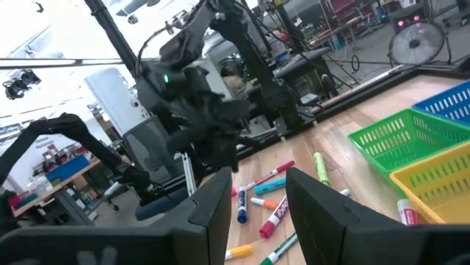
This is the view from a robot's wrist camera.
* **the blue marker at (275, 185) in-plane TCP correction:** Right: 7.0 cm and down: 21.9 cm
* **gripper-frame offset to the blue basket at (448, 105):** Right: 34.1 cm, down: 3.8 cm and forward: 29.0 cm
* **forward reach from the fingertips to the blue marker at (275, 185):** 33.6 cm
